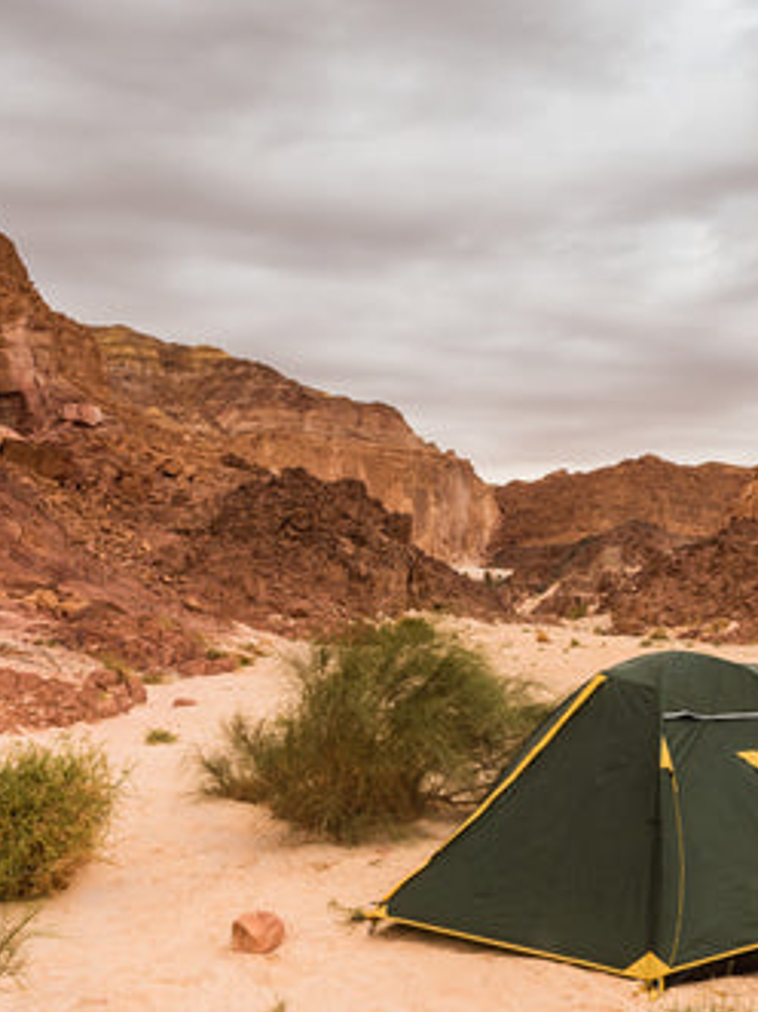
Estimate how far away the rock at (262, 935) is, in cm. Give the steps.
Opposite edges: (230, 932), (287, 932)
Actual size ≈ 36.7 cm
Apparent size = 287 - 230 = 57 px
Focal length ≈ 870 px
Distance = focal length · actual size / apparent size = 870 · 36.7 / 57 = 560.2 cm
